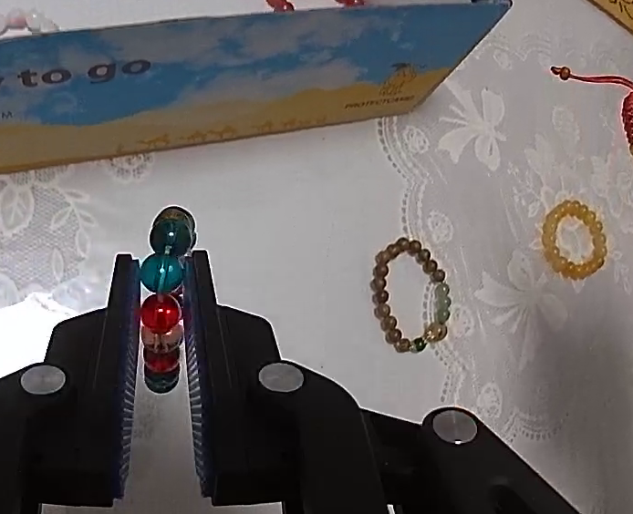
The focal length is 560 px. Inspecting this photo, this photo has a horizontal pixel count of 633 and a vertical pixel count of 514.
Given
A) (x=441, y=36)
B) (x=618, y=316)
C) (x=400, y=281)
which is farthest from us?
(x=618, y=316)

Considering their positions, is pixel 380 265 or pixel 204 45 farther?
pixel 380 265

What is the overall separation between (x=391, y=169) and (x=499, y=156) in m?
0.10

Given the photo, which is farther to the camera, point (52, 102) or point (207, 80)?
point (207, 80)

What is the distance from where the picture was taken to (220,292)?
28.7 centimetres

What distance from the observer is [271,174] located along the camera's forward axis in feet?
1.04

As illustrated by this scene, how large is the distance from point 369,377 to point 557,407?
15.3 centimetres

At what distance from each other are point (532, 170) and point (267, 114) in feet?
0.72

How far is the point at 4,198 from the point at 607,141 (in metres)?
0.48

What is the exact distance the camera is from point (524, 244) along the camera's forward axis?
37.7 cm

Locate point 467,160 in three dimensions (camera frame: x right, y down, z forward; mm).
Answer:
(107, -61, 378)

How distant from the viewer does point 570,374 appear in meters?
0.37

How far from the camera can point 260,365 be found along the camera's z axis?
89mm

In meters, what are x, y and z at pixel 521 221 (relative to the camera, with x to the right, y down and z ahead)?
(0.147, -0.019, 0.382)

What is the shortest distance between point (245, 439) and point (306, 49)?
0.20 m

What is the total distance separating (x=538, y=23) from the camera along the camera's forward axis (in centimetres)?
46.6

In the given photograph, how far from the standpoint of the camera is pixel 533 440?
34.0cm

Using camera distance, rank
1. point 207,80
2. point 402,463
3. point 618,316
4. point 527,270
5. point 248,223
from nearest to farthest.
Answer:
point 402,463
point 207,80
point 248,223
point 527,270
point 618,316

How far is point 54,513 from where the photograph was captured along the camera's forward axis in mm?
227

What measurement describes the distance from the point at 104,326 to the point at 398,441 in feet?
0.17

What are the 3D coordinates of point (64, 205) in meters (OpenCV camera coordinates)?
(-0.128, -0.024, 0.266)

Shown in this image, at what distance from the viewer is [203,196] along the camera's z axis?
29.7 centimetres

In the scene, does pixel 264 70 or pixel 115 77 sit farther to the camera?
pixel 264 70
